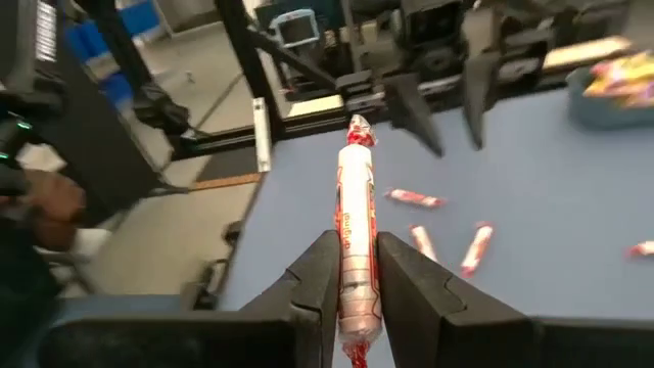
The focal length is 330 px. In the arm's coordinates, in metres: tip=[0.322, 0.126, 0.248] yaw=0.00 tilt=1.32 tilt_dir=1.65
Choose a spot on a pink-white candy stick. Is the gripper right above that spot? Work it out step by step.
Pink-white candy stick: at (356, 229)
Spot straight below the gripper: (361, 241)
Offset right in the picture ~ 0.000 m
Offset up in the picture ~ -0.001 m
Picture right, in the arm's axes = (cos(yaw), sin(yaw)) = (cos(0.00), sin(0.00)) = (1.000, 0.000)
Picture up, in the arm's axes = (-sin(yaw), cos(yaw)) = (0.000, 1.000)
Move = offset right * picture right + offset up * picture up = 0.000 * (1.000, 0.000) + (-0.001) * (0.000, 1.000) = (0.000, -0.001) m
Goal = tip + move = (0.322, 0.126) + (0.000, -0.001) = (0.322, 0.125) m
Length of the move = sqrt(0.000**2 + (-0.001)**2) = 0.001 m
Lined up (within 0.02 m)? 0.001 < 0.02, so yes
